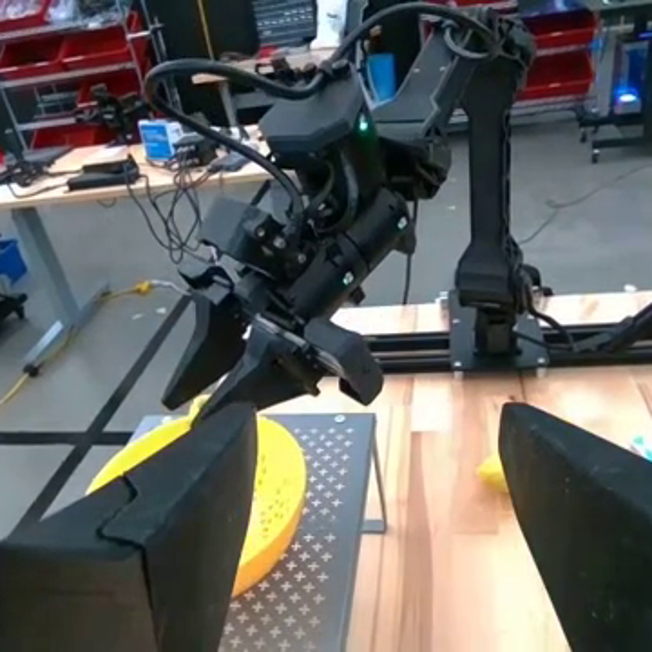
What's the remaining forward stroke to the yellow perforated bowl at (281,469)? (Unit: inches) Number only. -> 9
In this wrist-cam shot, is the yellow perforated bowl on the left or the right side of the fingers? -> left
